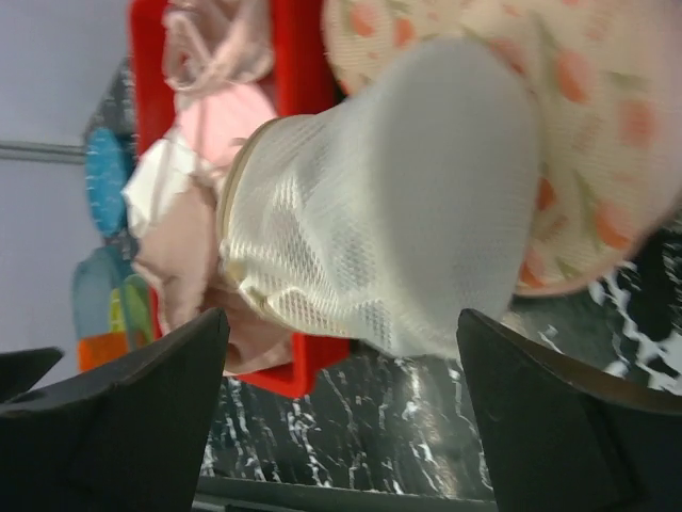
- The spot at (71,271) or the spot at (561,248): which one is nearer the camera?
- That would be the spot at (561,248).
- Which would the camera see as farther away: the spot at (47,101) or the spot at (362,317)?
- That would be the spot at (47,101).
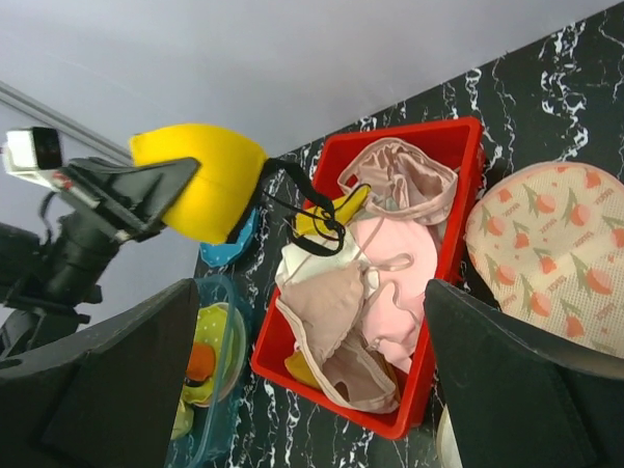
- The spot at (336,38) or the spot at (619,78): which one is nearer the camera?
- That would be the spot at (619,78).
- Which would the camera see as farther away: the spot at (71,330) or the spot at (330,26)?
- That would be the spot at (330,26).
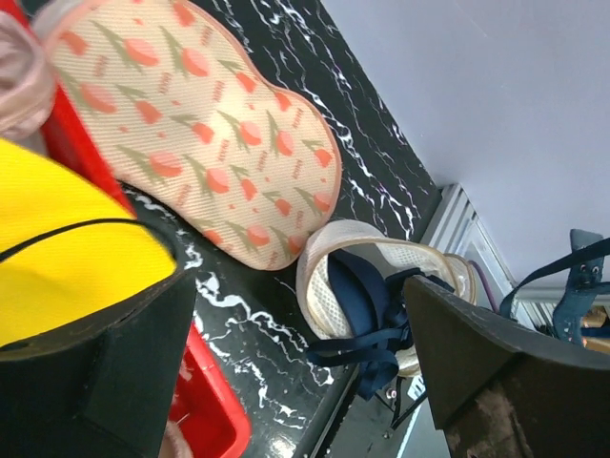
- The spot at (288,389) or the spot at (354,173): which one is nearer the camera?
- That would be the spot at (288,389).
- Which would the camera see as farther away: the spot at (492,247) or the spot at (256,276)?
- That would be the spot at (492,247).
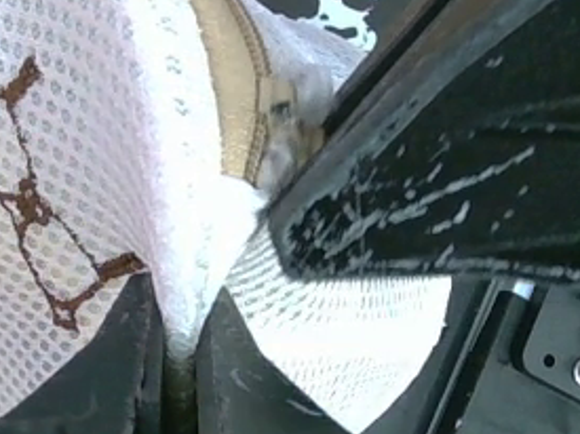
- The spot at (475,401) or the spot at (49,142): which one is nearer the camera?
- That would be the spot at (49,142).
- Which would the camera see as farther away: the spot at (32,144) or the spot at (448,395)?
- That would be the spot at (448,395).
